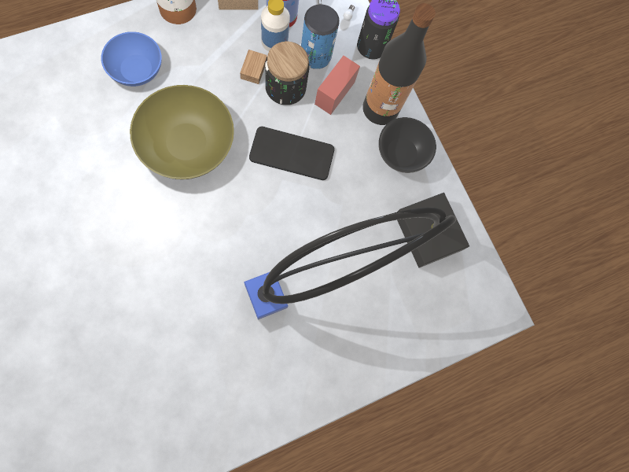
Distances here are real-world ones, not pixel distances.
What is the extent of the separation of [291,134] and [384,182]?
20.9cm

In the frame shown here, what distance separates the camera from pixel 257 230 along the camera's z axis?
38.19 inches

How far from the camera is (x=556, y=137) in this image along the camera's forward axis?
1864mm

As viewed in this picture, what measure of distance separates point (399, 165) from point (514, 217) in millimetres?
917

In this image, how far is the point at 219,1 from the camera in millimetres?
1051

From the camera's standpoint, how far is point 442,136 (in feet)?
5.972

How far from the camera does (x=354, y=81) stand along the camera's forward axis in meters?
1.049

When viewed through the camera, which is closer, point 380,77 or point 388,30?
point 380,77

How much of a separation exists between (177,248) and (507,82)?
1481 mm

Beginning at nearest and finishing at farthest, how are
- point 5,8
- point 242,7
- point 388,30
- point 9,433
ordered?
point 9,433 < point 388,30 < point 242,7 < point 5,8

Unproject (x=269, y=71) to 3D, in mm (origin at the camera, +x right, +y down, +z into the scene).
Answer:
(-84, -306, 955)

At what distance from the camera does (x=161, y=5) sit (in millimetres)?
1010

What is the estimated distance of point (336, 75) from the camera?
99.5cm

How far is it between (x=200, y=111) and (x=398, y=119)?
38.7cm

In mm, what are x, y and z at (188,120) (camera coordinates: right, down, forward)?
(-248, -226, 1004)

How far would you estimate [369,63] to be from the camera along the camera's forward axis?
1.079m

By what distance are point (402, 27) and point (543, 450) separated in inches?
60.27

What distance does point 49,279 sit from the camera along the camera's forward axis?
91.2 centimetres

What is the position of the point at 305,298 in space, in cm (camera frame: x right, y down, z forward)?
(-1.4, 9.8, 80.4)

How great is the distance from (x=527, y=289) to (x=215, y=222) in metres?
1.190

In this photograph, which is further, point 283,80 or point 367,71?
point 367,71

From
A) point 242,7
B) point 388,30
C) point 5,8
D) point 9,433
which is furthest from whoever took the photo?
point 5,8

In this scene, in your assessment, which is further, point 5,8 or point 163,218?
point 5,8
